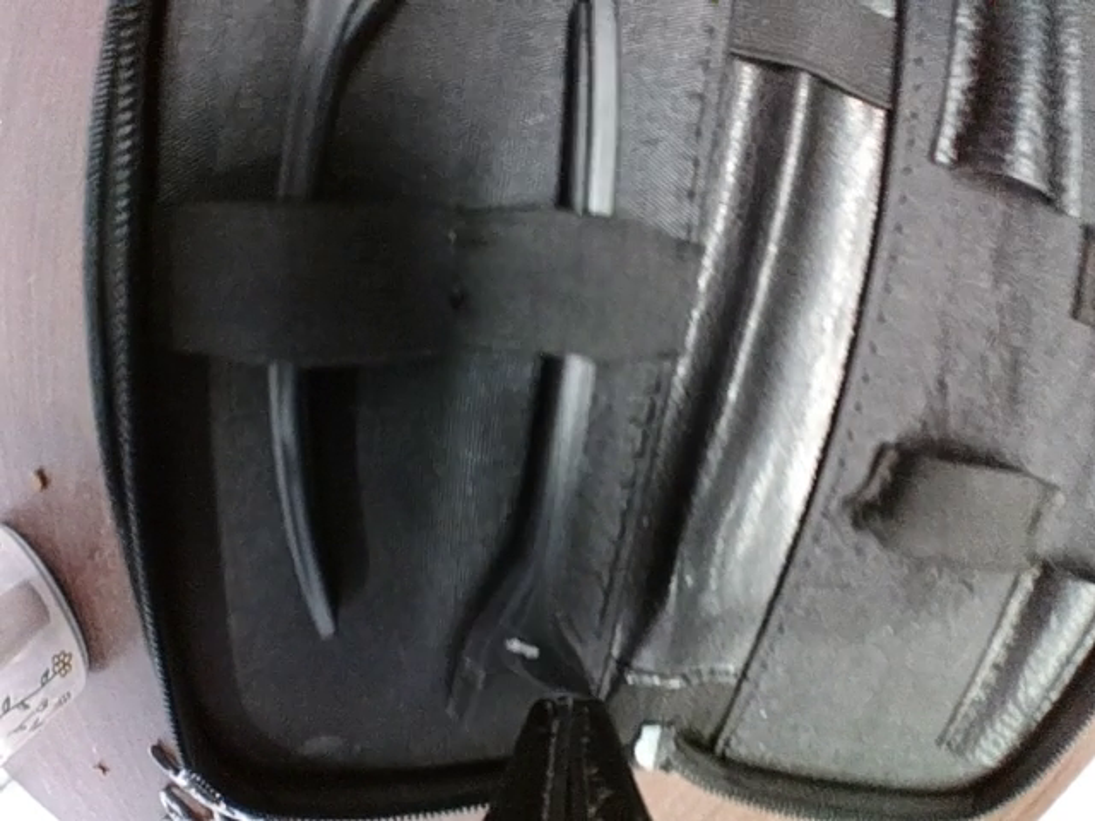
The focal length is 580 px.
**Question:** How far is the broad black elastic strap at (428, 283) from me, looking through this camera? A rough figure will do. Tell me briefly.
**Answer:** Estimated at 72 millimeters.

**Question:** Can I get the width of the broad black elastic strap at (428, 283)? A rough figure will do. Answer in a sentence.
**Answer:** My estimate is 20 millimeters.

